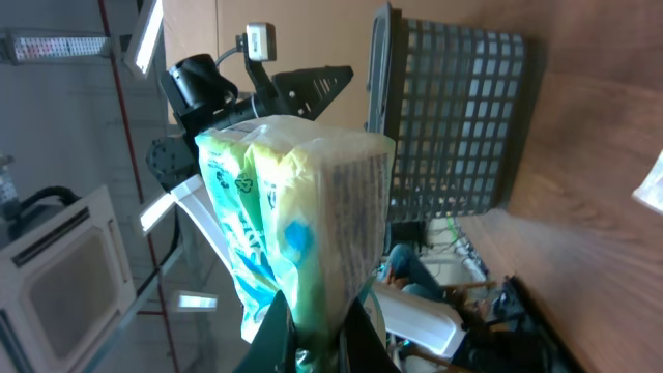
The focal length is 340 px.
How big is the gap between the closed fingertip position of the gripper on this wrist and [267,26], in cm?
38.3

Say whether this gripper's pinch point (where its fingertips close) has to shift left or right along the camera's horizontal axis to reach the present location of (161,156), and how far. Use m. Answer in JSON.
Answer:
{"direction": "left", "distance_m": 0.229}

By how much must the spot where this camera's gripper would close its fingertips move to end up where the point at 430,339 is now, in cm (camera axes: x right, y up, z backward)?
(14.9, -19.1, -39.4)

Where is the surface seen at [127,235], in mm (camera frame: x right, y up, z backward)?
(-2172, -547, -3610)

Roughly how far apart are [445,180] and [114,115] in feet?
11.95

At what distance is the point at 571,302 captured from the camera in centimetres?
46.9

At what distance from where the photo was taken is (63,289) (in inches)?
90.57

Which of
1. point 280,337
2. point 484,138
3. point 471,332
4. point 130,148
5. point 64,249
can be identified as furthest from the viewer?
point 130,148

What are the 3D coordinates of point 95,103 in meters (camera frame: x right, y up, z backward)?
(-2.258, 0.796, -3.227)

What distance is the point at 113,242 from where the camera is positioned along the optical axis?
293.3 centimetres

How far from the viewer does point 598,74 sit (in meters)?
0.44

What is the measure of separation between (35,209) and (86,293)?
28.14 inches

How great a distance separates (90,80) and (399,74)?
3606 millimetres

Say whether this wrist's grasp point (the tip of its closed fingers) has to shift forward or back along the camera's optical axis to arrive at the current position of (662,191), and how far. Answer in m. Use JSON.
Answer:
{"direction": "forward", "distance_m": 0.242}

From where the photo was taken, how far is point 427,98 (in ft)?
1.88

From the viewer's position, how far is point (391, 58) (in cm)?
54.8

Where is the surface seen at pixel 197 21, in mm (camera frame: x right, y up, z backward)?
(-394, 492, -1002)

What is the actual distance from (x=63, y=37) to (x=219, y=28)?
8.832ft

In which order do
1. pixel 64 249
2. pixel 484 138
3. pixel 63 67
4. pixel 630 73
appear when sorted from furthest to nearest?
1. pixel 63 67
2. pixel 64 249
3. pixel 484 138
4. pixel 630 73

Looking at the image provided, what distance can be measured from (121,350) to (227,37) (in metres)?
4.25

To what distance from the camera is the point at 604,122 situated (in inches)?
16.85

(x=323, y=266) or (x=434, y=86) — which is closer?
(x=323, y=266)

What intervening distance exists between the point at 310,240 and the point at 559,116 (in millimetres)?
580

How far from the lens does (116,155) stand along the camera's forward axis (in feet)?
11.20

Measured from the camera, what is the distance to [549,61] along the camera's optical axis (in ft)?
1.78

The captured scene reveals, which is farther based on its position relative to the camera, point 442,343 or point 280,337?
point 442,343

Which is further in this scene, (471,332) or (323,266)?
(471,332)
